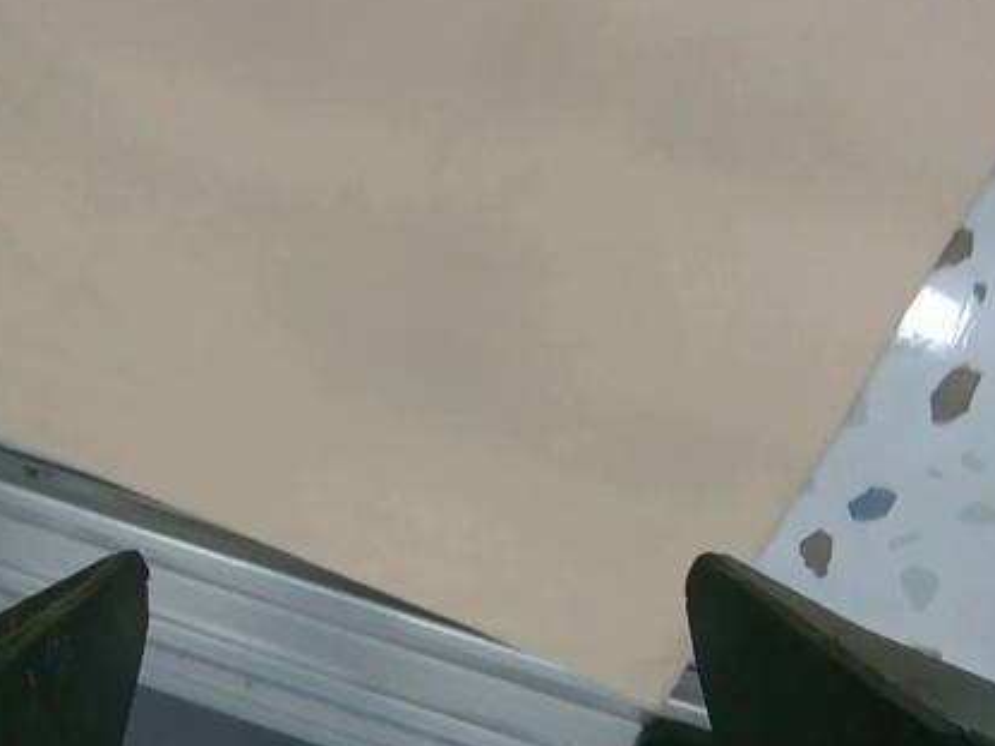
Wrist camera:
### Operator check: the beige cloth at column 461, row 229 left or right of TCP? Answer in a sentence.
With the gripper as reference, the beige cloth sits to the right.

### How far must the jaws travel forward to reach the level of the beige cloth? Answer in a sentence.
The gripper's remaining advance to be level with the beige cloth is 172 millimeters.

